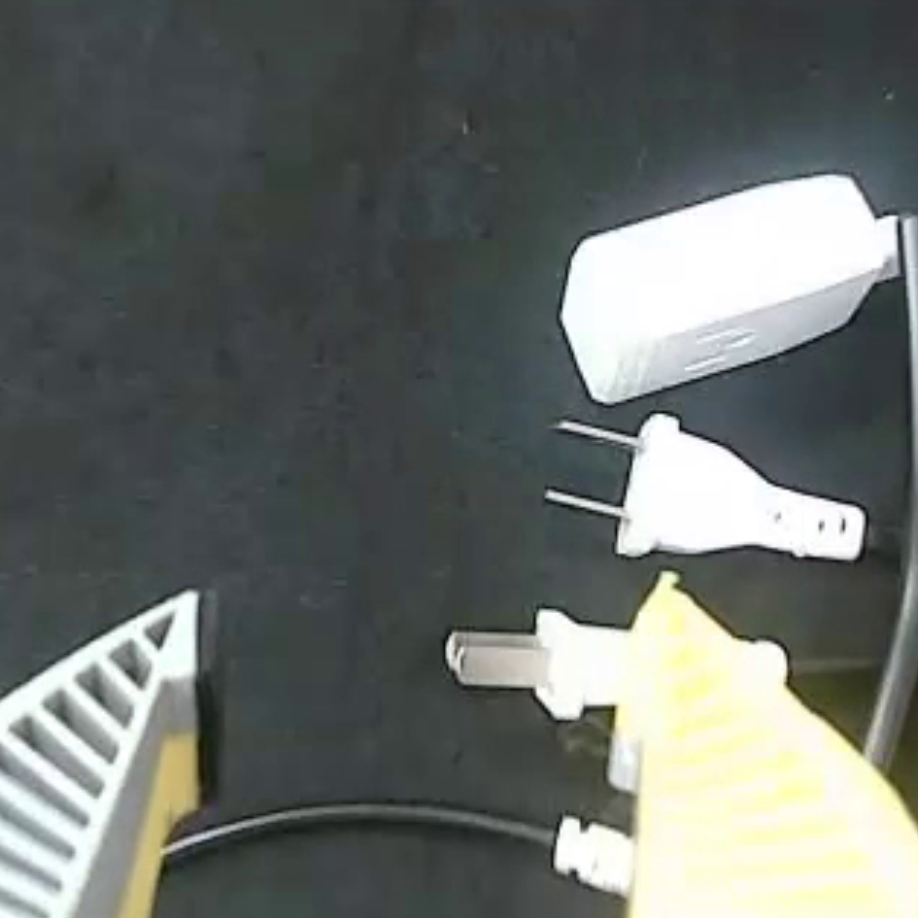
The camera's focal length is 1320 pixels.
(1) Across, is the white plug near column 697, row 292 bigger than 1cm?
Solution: yes
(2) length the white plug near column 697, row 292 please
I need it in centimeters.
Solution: 5.6cm
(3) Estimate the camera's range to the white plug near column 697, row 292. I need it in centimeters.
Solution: 21.6cm
